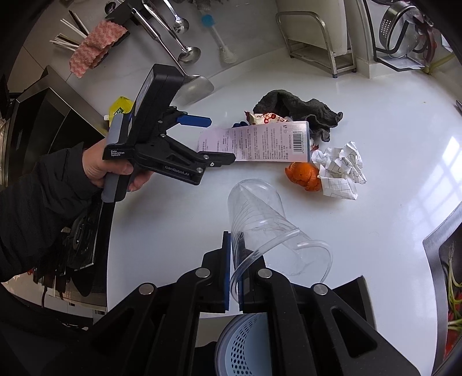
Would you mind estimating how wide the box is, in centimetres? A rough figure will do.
5
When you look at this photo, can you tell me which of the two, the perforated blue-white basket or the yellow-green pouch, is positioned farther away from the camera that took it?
yellow-green pouch
